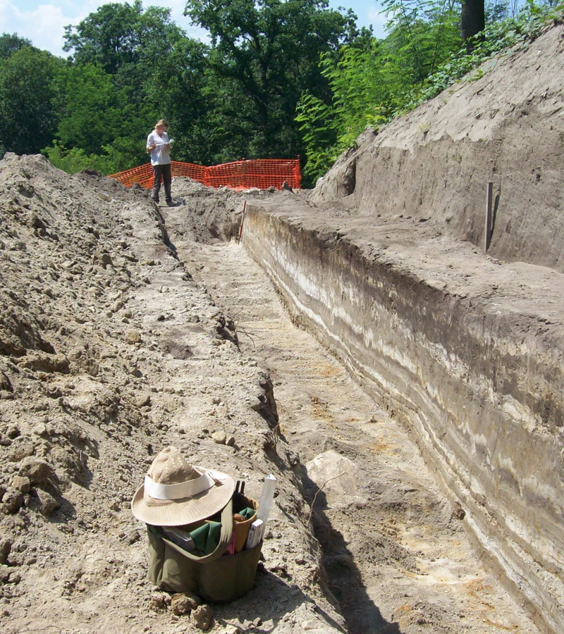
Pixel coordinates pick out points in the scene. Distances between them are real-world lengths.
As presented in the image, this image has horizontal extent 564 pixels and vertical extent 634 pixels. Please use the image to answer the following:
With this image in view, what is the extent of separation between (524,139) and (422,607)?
407 cm

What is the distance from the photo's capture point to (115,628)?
2.41 metres

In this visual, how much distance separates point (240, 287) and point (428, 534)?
6.48m

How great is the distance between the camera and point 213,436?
13.3 ft

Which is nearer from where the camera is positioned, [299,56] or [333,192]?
[333,192]

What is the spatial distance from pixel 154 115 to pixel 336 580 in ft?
99.6

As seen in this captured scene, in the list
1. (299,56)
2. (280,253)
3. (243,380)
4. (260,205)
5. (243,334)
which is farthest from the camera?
(299,56)

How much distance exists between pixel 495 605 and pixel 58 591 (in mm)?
2466

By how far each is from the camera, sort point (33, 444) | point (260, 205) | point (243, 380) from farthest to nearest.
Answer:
point (260, 205) → point (243, 380) → point (33, 444)

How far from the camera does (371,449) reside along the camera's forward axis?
548 cm

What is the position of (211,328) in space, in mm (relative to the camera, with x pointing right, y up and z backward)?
(-612, -101, -5934)

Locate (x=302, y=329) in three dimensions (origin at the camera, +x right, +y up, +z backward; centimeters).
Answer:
(26, -16, -866)

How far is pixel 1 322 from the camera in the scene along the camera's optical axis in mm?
4250

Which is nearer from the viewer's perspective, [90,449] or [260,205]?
[90,449]

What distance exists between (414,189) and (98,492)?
5920 millimetres

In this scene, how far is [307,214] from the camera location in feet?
32.4

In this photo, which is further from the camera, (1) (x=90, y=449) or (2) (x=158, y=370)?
(2) (x=158, y=370)

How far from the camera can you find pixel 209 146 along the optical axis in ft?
92.8

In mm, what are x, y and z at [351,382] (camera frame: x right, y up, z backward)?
(705, -662, -6902)

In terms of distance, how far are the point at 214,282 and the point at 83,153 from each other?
67.6 feet

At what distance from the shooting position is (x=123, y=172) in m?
19.9

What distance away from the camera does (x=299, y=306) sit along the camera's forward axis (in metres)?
8.92

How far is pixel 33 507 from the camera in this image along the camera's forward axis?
2.87 metres
